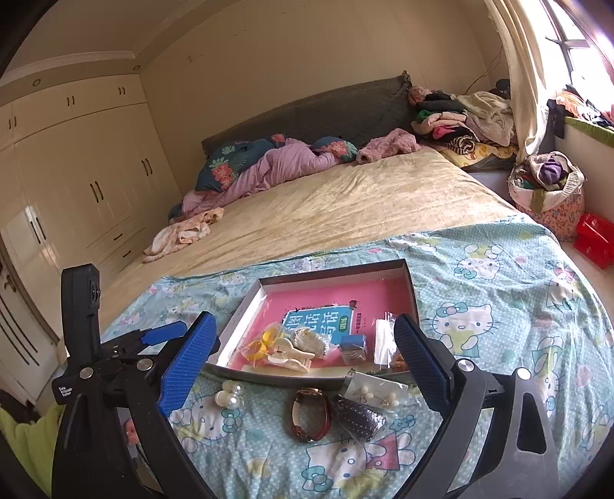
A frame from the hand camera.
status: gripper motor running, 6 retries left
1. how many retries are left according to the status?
6 retries
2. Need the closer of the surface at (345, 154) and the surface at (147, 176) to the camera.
the surface at (345, 154)
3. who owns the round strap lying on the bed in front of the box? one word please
unknown
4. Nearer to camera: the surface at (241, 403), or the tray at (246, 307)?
the surface at (241, 403)
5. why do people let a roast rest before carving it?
resting lets the juices settle back into the meat so it stays moist when sliced.
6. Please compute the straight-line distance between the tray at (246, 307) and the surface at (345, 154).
~135.4 centimeters
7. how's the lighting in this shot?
bright, with daylight from the right
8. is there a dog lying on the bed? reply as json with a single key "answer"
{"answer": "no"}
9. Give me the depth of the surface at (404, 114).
~163.2 centimeters
